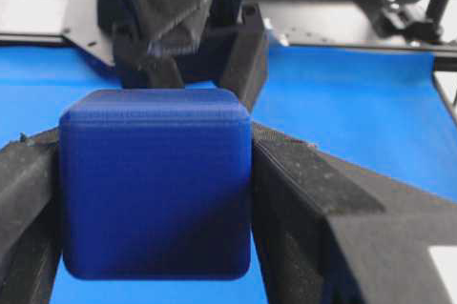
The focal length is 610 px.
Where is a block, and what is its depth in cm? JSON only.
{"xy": [155, 193], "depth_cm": 14.7}
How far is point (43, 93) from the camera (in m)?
0.62
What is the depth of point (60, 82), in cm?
62.9
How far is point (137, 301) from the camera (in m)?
0.44
